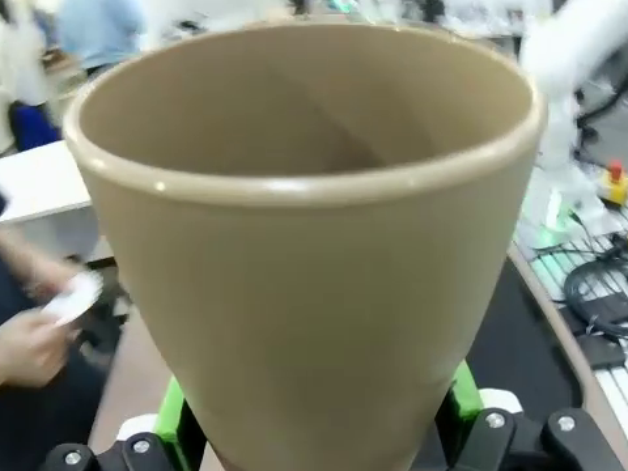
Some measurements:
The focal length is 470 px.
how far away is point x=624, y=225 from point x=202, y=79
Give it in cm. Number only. 103.3
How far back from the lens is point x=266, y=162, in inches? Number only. 4.7
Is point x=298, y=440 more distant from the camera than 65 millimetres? Yep.
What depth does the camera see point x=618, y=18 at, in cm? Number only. 62.4
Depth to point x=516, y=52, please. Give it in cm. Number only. 221.5
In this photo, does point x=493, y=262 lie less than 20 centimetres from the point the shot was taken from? Yep.
